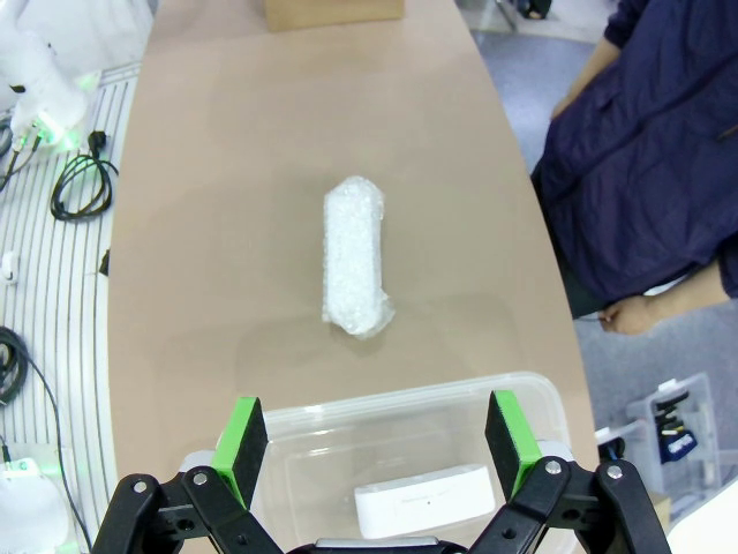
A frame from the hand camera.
Prompt: How far is it from pixel (503, 379) over to pixel (122, 391)?
(a) 29 centimetres
(b) 44 centimetres
(c) 19 centimetres
(d) 67 centimetres
Response: (b) 44 centimetres

Prompt: From where this photo was taken, how far away is pixel (27, 181)?
(a) 68 centimetres
(b) 113 centimetres
(c) 41 centimetres
Response: (a) 68 centimetres

Prompt: Estimate how far from the lens pixel (420, 262) is.
(a) 95 centimetres
(b) 51 centimetres
(c) 28 centimetres
Response: (b) 51 centimetres

Prompt: how far away is pixel (122, 391) from the camera in this shot
(a) 45 centimetres
(b) 21 centimetres
Response: (a) 45 centimetres

Prompt: Which one is more in the foreground, pixel (285, 28) or pixel (104, 64)?
(a) pixel (285, 28)
(b) pixel (104, 64)
Response: (a) pixel (285, 28)

Prompt: Is pixel (659, 396) further away from the camera than pixel (503, 379)?
(a) Yes
(b) No
Response: (a) Yes

Prompt: How far do you reckon pixel (104, 64) is from pixel (420, 262)?
(a) 639 centimetres
(b) 363 centimetres
(c) 1127 centimetres
(d) 206 centimetres
Response: (d) 206 centimetres

Prompt: distance pixel (285, 28) and pixel (659, 396)
(a) 700 centimetres
(b) 1467 centimetres
(c) 159 centimetres
(d) 334 centimetres
Response: (c) 159 centimetres

